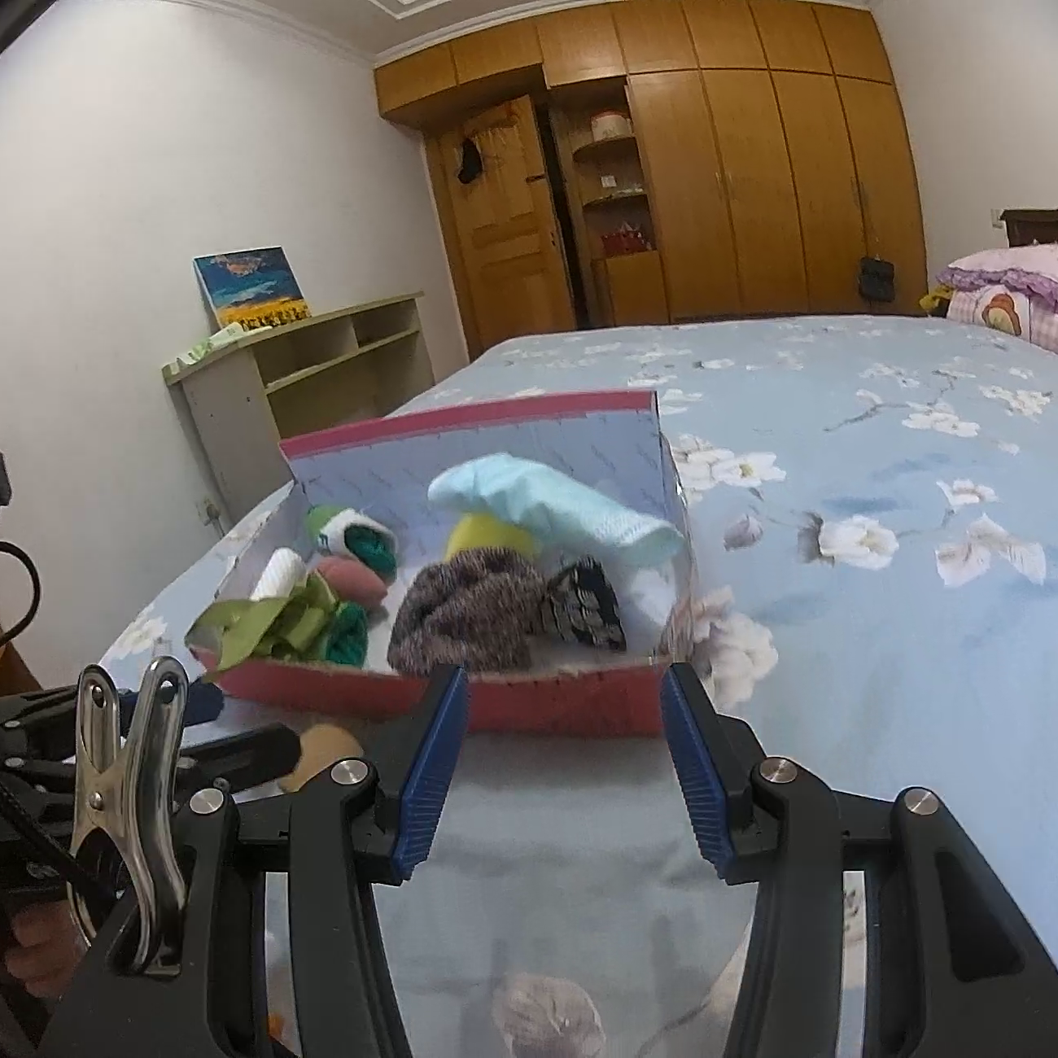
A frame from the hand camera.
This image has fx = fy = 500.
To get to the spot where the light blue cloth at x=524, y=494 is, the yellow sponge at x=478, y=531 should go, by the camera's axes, 3.0 cm right, 1.5 cm up and 4.9 cm back.
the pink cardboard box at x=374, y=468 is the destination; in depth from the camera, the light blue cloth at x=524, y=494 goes farther
